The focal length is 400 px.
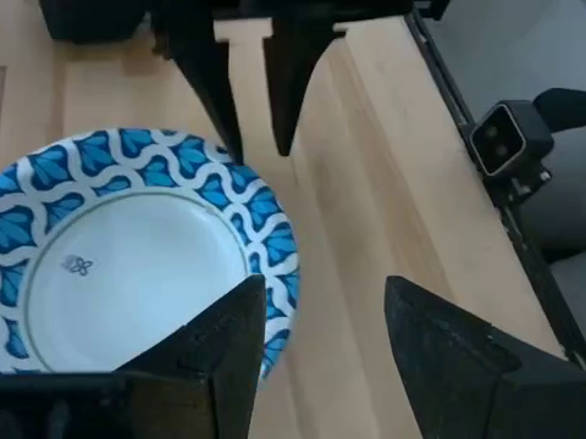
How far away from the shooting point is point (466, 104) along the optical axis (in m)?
0.353

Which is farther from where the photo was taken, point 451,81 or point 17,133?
point 451,81

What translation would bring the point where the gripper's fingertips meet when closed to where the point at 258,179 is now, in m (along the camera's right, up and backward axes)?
(-0.029, 0.043, -0.114)

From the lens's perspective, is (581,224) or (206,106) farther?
(581,224)

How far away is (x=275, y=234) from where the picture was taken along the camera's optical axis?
0.694ft

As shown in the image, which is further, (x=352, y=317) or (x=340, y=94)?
(x=340, y=94)

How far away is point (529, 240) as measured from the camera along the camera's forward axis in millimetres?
299

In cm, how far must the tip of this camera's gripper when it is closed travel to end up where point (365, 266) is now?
16.7

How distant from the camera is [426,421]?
0.081 metres

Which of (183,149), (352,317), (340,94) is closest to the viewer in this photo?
(183,149)

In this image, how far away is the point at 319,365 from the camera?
0.238 metres

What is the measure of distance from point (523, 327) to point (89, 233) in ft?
0.936

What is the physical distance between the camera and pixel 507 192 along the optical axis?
1.011 ft

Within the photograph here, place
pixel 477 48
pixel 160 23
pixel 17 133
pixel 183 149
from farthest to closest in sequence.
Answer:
pixel 477 48
pixel 17 133
pixel 183 149
pixel 160 23

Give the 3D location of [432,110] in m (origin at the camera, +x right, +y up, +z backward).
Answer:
(0.122, 0.096, -0.348)

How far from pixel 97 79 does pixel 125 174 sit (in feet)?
0.426

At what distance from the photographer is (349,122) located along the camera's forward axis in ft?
1.078

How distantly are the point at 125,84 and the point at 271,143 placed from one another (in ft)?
0.419

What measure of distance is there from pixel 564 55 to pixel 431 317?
161.4cm

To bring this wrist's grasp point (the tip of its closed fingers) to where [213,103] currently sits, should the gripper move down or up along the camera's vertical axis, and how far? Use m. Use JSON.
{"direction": "up", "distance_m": 0.080}

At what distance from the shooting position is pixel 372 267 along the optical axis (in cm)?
27.2

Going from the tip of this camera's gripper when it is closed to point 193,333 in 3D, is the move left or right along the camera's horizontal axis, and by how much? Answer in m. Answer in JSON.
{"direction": "left", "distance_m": 0.027}

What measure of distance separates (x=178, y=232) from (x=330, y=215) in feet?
0.352

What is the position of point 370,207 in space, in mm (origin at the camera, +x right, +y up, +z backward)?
(57, 9, -294)

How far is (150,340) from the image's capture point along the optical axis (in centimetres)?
21.1

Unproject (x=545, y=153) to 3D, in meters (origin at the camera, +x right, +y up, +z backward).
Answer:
(0.176, 0.047, -0.276)

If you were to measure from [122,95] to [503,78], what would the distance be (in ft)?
4.128
